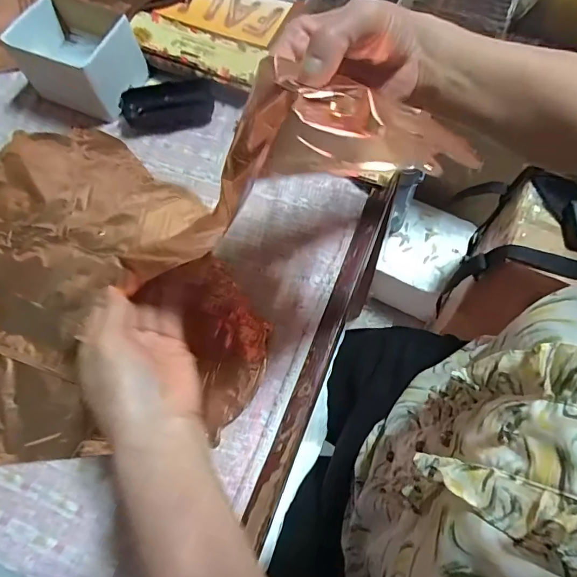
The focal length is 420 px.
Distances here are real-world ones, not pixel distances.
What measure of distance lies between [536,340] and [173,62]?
19.94 inches

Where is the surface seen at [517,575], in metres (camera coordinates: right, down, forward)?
(0.095, 0.119, 0.172)

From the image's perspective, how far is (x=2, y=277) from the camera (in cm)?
45.6

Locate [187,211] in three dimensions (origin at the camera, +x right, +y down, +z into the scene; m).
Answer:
(-0.112, -0.085, 0.473)

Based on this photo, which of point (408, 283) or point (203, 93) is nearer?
point (203, 93)

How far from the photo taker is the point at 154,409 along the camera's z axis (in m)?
0.269

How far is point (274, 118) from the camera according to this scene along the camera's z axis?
0.272m

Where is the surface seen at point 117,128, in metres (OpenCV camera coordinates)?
(-0.209, -0.196, 0.526)

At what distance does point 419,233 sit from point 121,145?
2.454ft

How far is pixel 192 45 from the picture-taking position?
527 millimetres

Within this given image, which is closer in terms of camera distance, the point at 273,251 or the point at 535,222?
the point at 273,251

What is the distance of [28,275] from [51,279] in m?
0.027

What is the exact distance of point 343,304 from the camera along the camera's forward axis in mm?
407

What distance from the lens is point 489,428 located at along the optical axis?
0.241 m

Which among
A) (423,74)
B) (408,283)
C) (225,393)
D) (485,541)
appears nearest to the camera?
(485,541)

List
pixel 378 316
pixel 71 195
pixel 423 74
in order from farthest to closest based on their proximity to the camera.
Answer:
1. pixel 378 316
2. pixel 71 195
3. pixel 423 74

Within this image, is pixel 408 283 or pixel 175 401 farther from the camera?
pixel 408 283

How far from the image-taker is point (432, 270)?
3.363ft

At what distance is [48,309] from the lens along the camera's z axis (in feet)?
1.434

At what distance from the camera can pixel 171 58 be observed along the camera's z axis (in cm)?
52.8

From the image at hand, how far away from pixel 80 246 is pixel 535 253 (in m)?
0.592

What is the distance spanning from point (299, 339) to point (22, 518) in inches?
11.04

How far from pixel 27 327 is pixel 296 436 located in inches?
11.44
